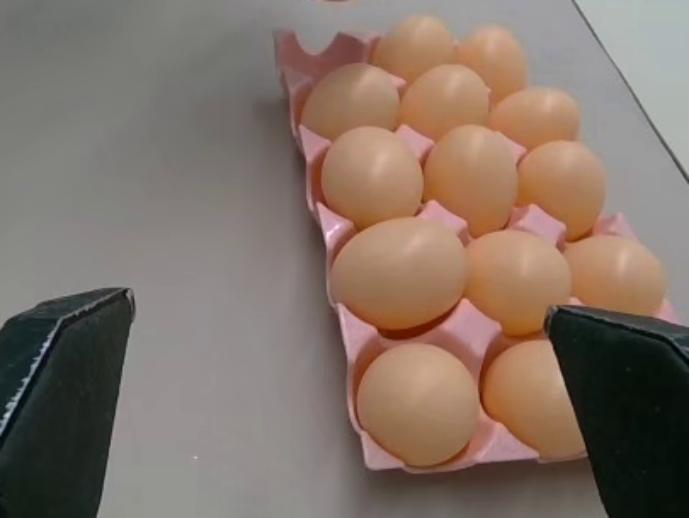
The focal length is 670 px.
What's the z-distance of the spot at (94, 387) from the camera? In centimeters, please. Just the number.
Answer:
8.2
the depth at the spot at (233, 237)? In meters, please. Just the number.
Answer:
0.282
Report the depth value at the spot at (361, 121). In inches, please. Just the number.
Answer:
11.7
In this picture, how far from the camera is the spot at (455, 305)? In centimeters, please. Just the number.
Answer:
24.5
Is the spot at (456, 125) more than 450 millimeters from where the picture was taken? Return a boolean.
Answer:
False
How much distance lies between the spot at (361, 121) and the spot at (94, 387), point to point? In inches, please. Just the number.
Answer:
9.1
